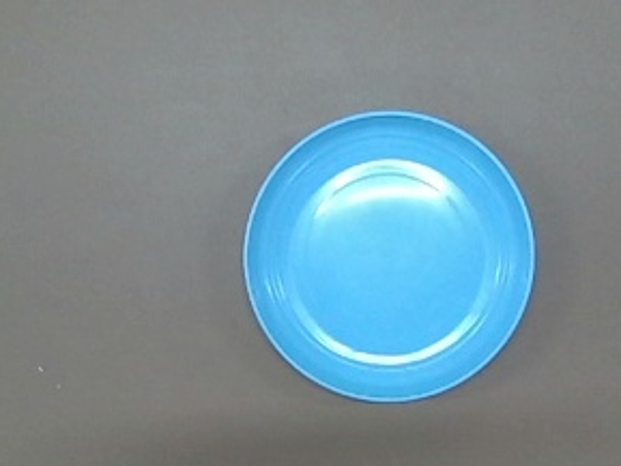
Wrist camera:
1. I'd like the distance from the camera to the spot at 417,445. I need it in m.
Roughly 0.588 metres
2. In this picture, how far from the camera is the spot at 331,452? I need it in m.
Roughly 0.591 metres
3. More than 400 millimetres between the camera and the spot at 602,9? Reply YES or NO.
YES
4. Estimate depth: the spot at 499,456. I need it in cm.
Roughly 58.6 centimetres
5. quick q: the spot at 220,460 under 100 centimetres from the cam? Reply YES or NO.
YES
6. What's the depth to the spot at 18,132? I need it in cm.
Roughly 60.2 centimetres
